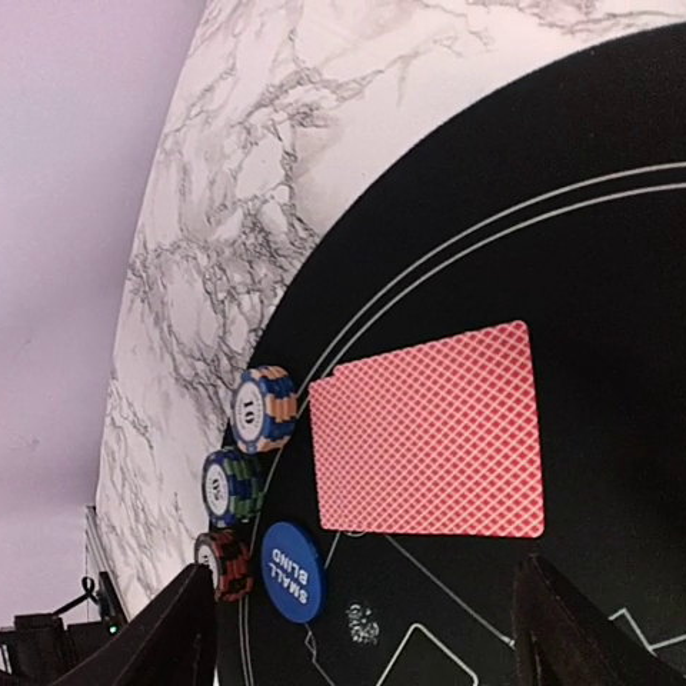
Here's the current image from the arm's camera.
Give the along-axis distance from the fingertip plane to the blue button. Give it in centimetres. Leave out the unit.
8.0

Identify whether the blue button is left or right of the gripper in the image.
left

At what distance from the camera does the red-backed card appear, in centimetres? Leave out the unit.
16.3

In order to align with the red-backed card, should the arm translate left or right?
right

